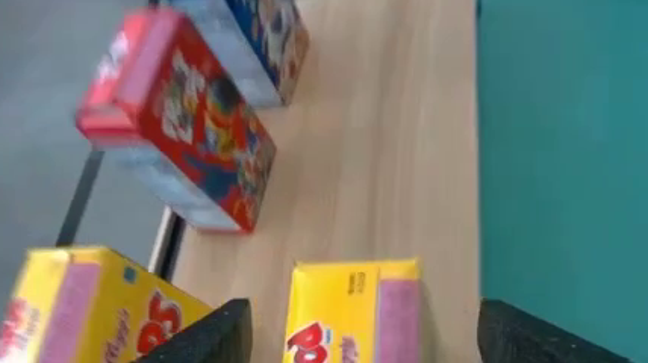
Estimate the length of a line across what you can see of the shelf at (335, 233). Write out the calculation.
Physical size: about 19.3 cm
Opposite edges: (183, 236), (477, 232)
Size in the image = sqrt((477 - 183)^2 + (236 - 232)^2) = 294 px
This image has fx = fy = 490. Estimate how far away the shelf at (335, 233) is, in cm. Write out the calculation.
Depth = focal length * physical size / size in the image = 490 * 19.3 / 294 = 32.2 cm
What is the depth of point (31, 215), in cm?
177.0
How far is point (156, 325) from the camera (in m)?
0.213
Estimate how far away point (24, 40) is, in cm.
231.6
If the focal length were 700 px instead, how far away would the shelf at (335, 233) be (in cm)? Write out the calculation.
Depth = focal length * physical size / size in the image = 700 * 19.3 / 294 = 46.0 cm
